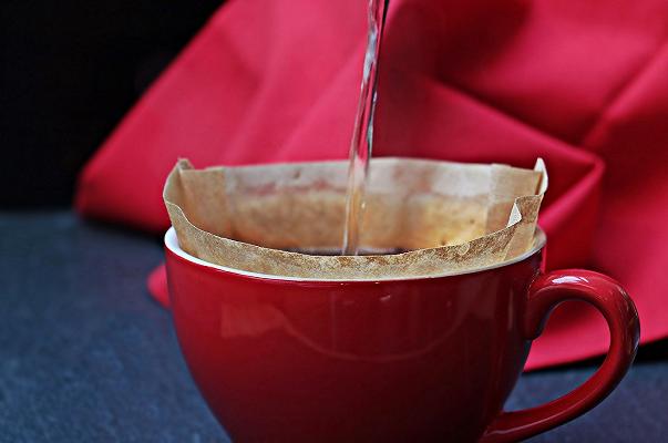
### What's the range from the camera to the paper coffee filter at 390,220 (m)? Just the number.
0.373

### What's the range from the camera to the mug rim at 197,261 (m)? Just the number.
0.298

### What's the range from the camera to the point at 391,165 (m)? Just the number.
0.371

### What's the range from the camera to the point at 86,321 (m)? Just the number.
0.448

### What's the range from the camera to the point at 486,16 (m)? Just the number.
0.434

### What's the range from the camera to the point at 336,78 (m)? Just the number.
0.460

